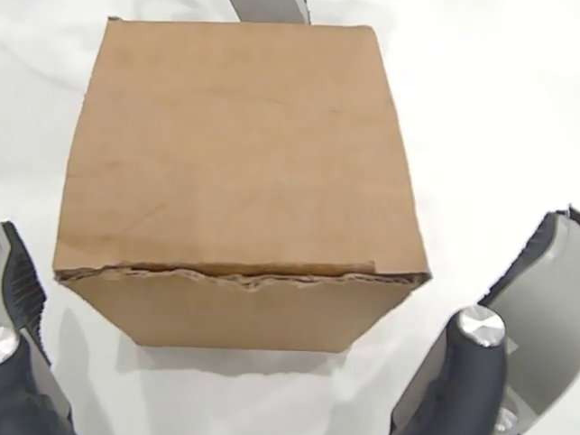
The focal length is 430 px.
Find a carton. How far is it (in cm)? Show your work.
Pixel: (244, 161)
Endpoints: (65, 179), (412, 191)
Apparent size = √((412 − 65)² + (191 − 179)²) = 347 px
Real size ≈ 7.1 cm
Depth = focal length × real size ÷ apparent size = 430 × 7.1 ÷ 347 = 8.8 cm
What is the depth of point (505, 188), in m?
0.20
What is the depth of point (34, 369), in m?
0.08
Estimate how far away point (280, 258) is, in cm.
7.9
